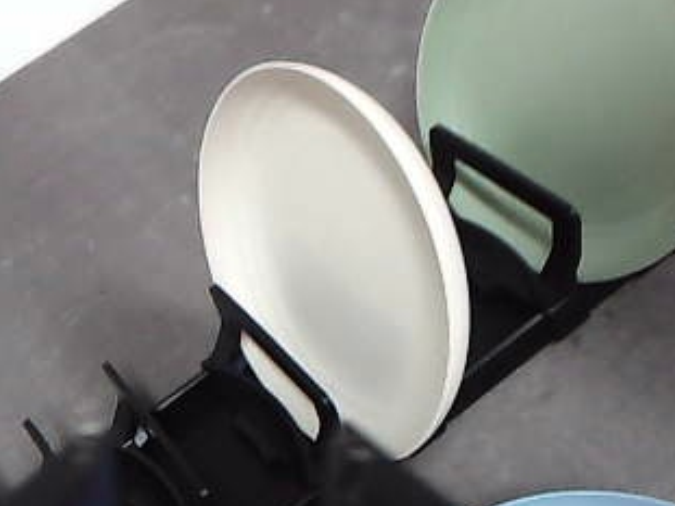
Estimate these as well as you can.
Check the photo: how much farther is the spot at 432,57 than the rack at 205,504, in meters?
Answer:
0.087 m behind.
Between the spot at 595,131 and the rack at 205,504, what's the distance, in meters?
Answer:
Best guess: 0.277 m.
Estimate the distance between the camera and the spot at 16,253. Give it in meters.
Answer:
Looks like 0.674 m.
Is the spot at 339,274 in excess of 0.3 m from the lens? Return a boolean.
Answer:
true
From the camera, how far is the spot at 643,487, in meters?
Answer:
Close to 0.477 m.
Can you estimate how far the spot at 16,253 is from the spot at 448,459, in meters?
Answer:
Around 0.343 m.
